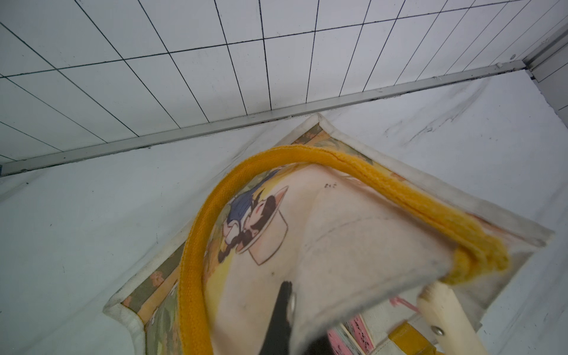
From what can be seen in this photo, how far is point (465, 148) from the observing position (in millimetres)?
391

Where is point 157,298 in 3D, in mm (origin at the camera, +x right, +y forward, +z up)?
(-200, 292, -166)

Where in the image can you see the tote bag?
[323,233]

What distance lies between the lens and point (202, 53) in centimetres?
28.1

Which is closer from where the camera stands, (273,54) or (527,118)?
(273,54)

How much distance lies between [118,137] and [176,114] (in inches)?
4.85

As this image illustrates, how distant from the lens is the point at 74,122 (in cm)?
32.5

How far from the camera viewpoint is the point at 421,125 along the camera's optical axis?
15.88 inches

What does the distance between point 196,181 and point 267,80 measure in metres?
0.21

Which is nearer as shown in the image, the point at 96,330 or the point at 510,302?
the point at 96,330

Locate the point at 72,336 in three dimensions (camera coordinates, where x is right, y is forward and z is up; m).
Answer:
(-0.305, 0.275, -0.204)

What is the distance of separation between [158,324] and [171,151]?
0.26 m

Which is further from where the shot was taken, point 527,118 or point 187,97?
point 527,118

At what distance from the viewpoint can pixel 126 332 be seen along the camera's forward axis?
27.9cm

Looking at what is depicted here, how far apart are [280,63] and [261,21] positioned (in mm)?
70

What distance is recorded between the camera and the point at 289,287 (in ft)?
0.28

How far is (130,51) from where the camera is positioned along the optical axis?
0.26 meters

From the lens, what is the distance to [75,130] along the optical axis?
340 millimetres
